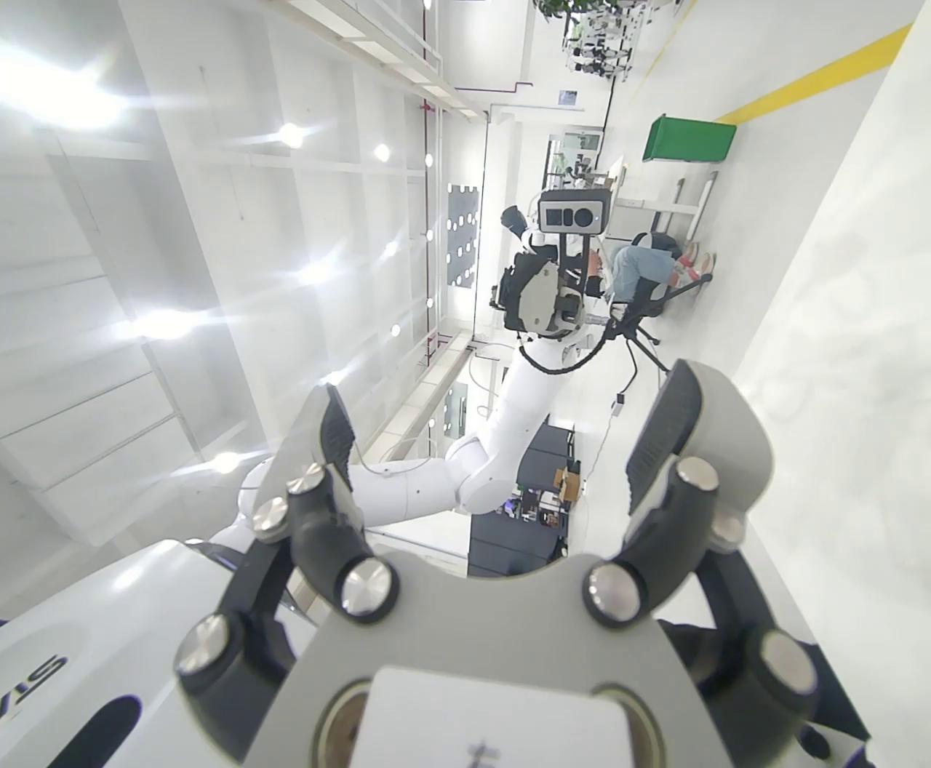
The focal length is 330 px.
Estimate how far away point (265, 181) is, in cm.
456.1
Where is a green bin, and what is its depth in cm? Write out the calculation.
Position in the image: (673, 140)
Endpoints: (649, 136), (728, 149)
Size in pixels = √((728 − 649)² + (149 − 136)²) = 80 px
Actual size ≈ 49.0 cm
Depth = focal length × actual size ÷ size in pixels = 330 × 49.0 ÷ 80 = 202.1 cm
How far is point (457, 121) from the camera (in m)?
7.537
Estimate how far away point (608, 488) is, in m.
3.259
